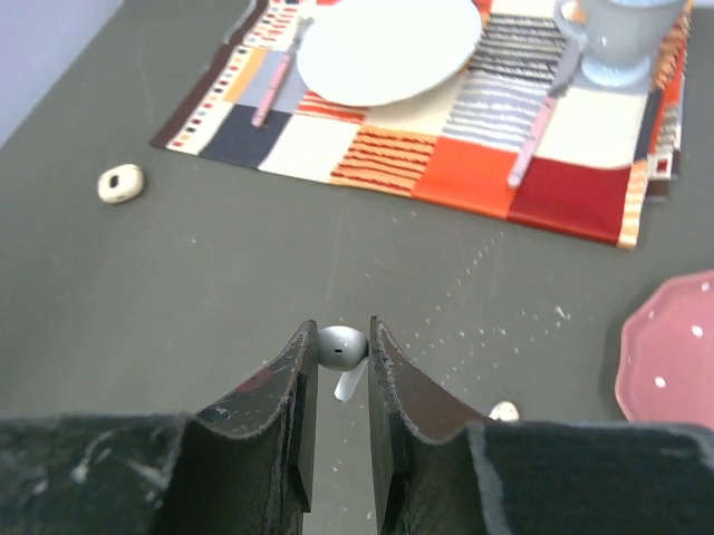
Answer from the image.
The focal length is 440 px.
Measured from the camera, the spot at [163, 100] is 0.600m away.
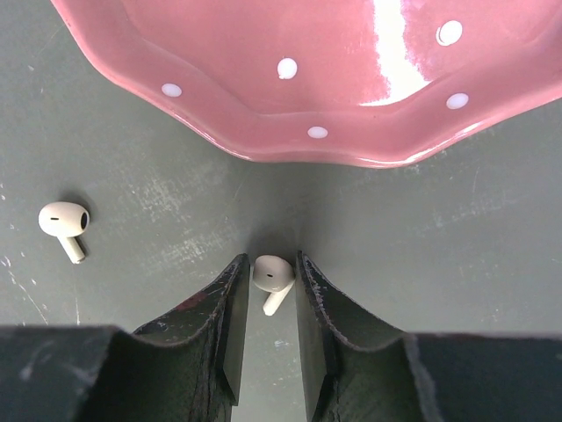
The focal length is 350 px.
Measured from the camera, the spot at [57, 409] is 0.029m away.
